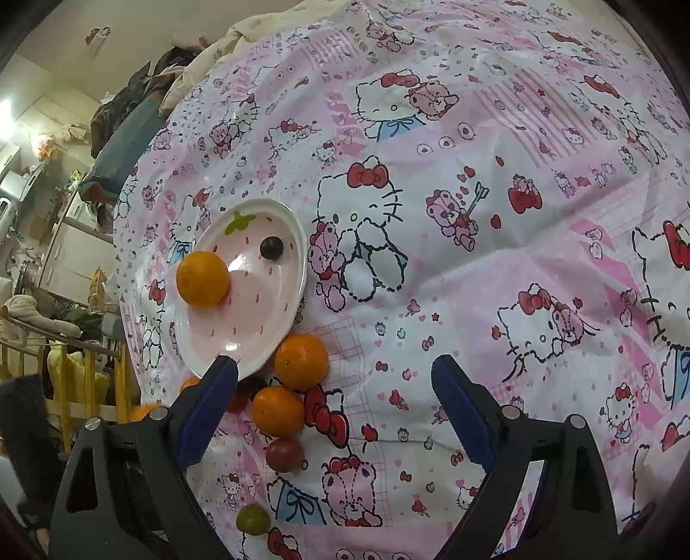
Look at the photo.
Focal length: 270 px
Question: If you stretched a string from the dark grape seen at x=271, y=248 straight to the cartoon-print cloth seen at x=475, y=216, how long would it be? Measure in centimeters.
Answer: 18.5 cm

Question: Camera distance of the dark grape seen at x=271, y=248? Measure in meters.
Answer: 0.255 m

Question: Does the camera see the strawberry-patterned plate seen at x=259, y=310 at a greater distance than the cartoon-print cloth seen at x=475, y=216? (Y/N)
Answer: Y

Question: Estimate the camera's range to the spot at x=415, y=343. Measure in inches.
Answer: 6.8 in

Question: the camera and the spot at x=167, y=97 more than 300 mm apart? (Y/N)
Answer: Y

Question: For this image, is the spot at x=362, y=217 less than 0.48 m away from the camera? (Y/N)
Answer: Y

